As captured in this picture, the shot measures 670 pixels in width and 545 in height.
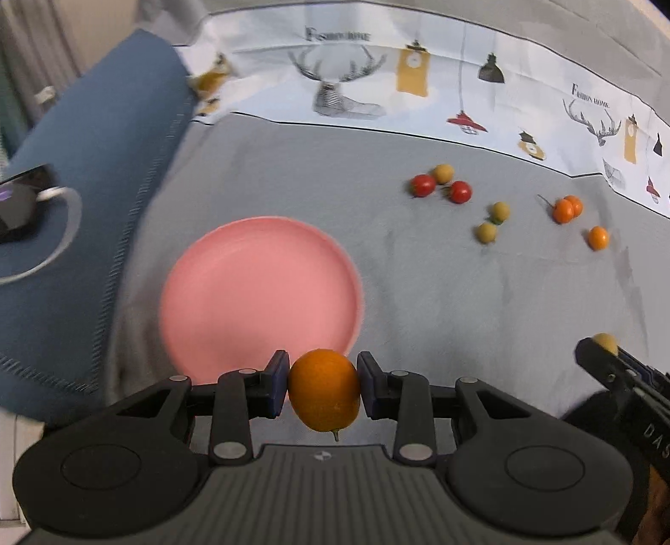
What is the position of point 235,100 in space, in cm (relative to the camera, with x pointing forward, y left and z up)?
(48.6, 17.5, 30.9)

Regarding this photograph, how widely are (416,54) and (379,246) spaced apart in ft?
1.378

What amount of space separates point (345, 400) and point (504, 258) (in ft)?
1.085

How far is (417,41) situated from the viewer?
46.9 centimetres

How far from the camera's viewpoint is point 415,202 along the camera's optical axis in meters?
0.402

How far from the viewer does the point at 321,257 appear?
33.3cm

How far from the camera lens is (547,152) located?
1.588ft

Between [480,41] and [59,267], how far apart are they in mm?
745

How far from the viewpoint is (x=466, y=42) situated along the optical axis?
461 millimetres

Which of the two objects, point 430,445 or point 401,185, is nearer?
point 430,445

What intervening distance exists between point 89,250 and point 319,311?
244mm

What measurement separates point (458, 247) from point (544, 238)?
0.156 m

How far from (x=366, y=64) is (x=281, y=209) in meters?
0.359

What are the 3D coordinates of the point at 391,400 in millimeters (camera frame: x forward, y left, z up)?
(96, -19, -42)

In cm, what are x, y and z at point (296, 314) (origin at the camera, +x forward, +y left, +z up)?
(31.0, 3.8, -4.2)

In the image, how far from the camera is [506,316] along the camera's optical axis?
32.6 cm

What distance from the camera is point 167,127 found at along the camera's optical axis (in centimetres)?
39.4

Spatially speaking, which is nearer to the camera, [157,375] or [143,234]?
[157,375]

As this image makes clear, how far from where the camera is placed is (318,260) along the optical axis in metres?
0.334

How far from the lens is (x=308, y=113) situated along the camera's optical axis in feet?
1.574

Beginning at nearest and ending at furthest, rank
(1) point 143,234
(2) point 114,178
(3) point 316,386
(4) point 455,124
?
1. (3) point 316,386
2. (2) point 114,178
3. (1) point 143,234
4. (4) point 455,124

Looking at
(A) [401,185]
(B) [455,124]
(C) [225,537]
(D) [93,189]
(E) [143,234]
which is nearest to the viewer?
(C) [225,537]

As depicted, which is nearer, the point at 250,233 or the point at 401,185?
the point at 250,233
